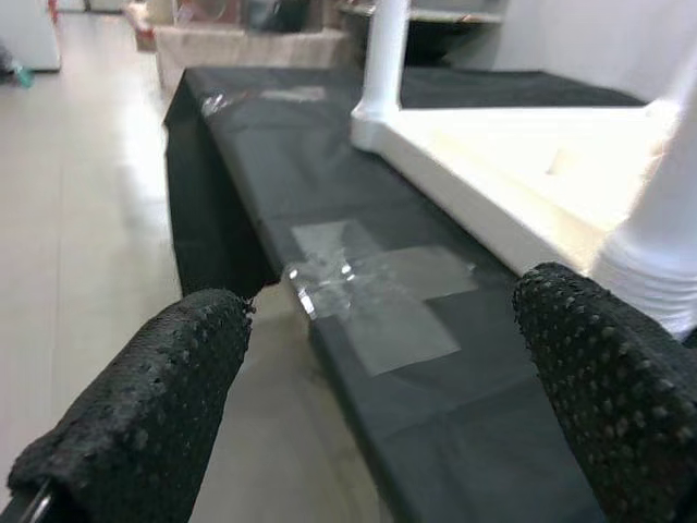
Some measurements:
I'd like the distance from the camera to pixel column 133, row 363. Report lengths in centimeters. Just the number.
6.7
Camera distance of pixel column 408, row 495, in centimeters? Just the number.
16.8
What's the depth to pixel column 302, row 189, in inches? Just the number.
15.2
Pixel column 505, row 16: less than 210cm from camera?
yes
